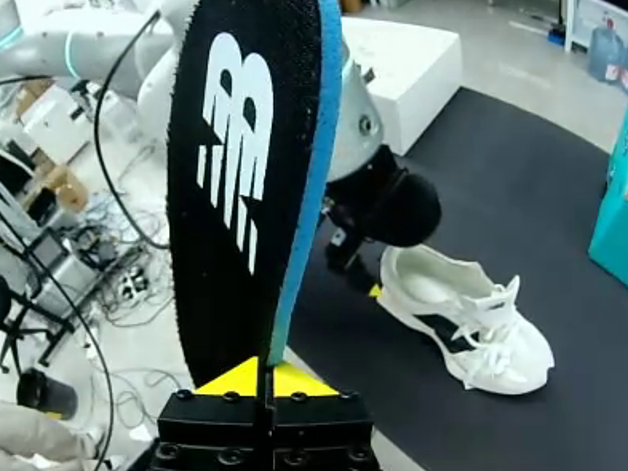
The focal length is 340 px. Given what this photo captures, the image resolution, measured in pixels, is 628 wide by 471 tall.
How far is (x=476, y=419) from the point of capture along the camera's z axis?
366 mm

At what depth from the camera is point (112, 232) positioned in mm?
1853

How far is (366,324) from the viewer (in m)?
0.485

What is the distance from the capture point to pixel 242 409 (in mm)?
80

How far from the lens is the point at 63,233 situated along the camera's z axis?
5.864 feet

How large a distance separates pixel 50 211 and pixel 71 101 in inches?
66.37

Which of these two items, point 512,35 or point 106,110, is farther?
point 106,110

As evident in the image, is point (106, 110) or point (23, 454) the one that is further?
point (106, 110)

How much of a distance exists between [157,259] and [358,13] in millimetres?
3012

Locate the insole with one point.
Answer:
(237, 168)

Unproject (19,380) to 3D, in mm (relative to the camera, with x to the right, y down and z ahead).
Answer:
(-1500, 775, 1141)

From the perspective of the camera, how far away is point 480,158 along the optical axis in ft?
1.954

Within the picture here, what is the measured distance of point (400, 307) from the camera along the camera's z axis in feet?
1.421

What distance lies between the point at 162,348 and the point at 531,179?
1.552 m

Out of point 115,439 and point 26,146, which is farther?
point 26,146

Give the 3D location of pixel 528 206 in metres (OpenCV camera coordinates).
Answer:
(0.383, -0.051, 0.513)

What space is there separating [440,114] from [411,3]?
311.4 cm

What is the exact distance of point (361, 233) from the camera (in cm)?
32.7
